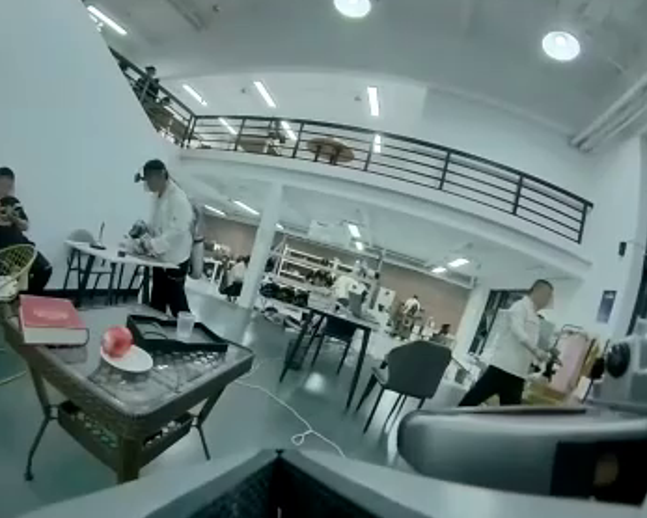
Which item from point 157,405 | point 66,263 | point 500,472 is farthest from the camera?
point 66,263

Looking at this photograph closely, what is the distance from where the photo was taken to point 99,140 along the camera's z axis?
2.452 meters

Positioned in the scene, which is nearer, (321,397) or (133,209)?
(321,397)

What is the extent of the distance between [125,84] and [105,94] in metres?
0.313

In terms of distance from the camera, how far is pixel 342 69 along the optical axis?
5.221 meters

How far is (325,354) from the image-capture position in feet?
11.827

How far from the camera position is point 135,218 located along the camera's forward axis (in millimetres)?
3241

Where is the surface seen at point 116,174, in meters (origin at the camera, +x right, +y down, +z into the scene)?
(-2.364, -1.118, 2.795)

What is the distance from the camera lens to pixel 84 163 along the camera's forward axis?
2.326 meters

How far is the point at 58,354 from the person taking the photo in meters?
0.463

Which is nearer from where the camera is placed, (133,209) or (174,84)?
(133,209)

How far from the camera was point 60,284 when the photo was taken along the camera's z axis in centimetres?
223.0

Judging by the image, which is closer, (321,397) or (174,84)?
(321,397)

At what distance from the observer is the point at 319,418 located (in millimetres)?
1880

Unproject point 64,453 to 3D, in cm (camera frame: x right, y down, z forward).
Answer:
(-105.5, 77.3, 67.3)

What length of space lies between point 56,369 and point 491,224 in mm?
5177

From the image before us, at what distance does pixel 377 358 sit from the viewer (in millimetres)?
4297

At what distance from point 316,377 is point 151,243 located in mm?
2052

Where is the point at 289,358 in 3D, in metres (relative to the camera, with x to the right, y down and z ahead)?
(-0.281, 0.875, 2.361)

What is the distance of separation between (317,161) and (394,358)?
4.301 metres

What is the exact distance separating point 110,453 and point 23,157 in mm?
2750

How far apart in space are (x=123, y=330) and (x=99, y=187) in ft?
9.831

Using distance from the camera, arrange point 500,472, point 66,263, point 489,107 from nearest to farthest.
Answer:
point 500,472 → point 66,263 → point 489,107
